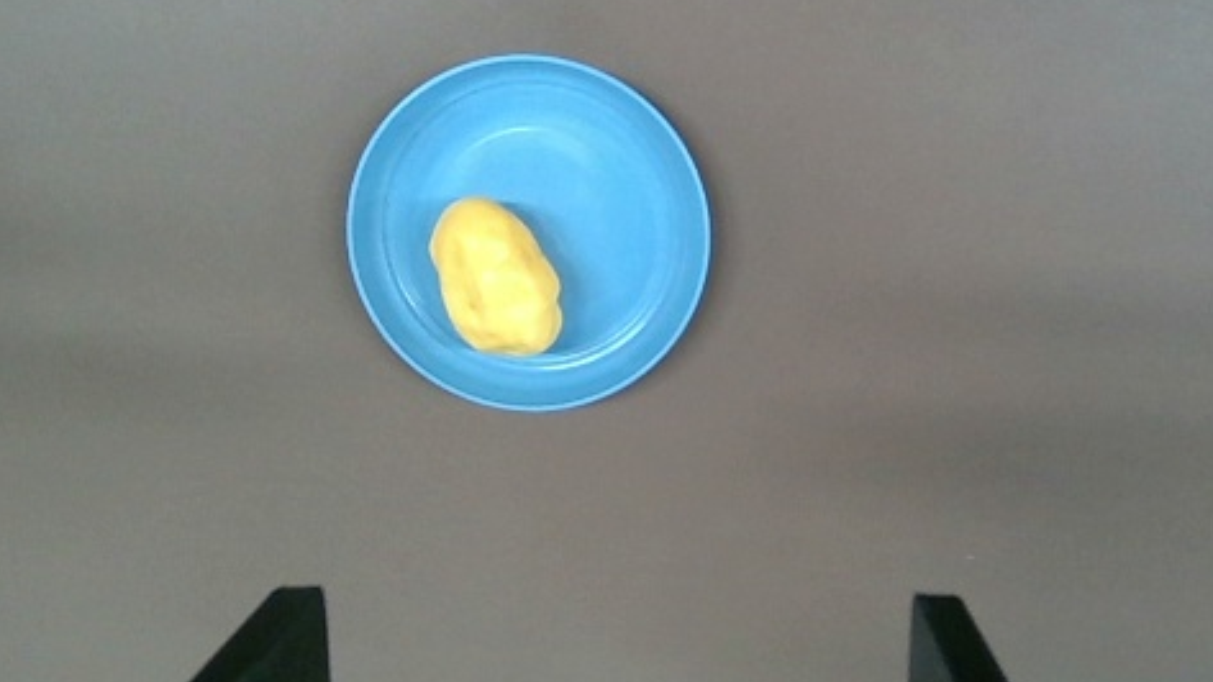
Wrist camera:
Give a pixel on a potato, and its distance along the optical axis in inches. (496, 275), 20.3 in
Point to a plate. (639, 162)
